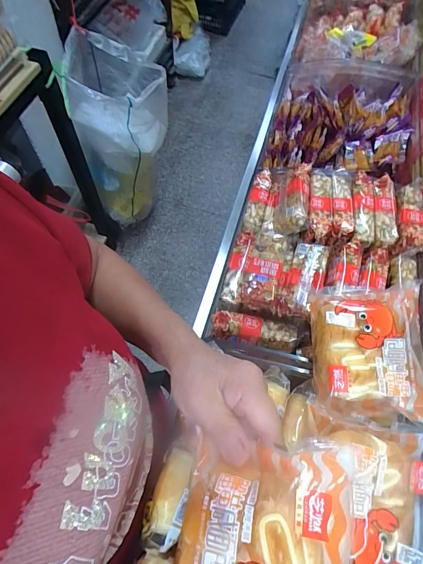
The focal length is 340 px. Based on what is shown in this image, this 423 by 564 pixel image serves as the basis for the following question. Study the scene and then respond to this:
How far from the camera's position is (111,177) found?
1228 mm

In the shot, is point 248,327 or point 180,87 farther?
point 180,87

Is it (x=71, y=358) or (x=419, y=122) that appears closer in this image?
(x=71, y=358)

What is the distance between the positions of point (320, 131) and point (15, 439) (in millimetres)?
657

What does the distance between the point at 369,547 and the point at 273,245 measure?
306 mm

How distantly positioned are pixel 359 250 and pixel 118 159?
971 mm

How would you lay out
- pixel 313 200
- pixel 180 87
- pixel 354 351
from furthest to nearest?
1. pixel 180 87
2. pixel 313 200
3. pixel 354 351

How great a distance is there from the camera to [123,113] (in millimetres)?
1000

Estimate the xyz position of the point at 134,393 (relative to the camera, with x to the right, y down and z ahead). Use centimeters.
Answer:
(-6.0, 8.8, 26.8)

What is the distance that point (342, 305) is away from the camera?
33.7cm

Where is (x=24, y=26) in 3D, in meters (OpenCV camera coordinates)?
(-0.466, -0.637, 0.850)

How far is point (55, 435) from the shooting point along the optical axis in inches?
8.45

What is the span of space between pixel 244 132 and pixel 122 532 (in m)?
2.037

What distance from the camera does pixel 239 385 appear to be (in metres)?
0.246

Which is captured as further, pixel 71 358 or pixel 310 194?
pixel 310 194

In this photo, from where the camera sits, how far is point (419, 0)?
0.798 m

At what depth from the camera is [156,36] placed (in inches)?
68.84

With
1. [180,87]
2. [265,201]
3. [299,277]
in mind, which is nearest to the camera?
[299,277]

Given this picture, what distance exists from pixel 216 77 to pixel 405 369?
2454 millimetres

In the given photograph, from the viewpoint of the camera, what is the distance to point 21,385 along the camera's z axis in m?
0.205

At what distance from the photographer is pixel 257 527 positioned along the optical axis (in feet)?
0.648

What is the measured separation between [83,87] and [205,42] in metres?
1.747

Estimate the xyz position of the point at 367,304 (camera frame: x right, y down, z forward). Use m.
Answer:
(0.153, 0.022, 0.334)
